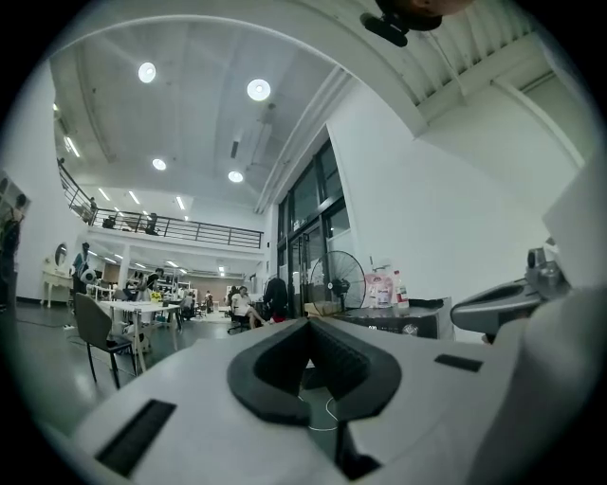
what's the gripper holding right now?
it doesn't look like it's holding anything.

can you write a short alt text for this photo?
a fisheye view past a black gripper into a bright, high-ceilinged workspace with people, tables and a balcony.

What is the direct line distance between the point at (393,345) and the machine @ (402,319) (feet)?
1.9 ft

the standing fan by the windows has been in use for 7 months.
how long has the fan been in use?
7 months

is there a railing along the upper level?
yes, a dark railing runs along the upper level.

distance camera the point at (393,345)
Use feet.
0.2 ft

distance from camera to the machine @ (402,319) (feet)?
1.5 ft

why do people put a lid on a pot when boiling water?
the lid traps heat so the water boils faster.

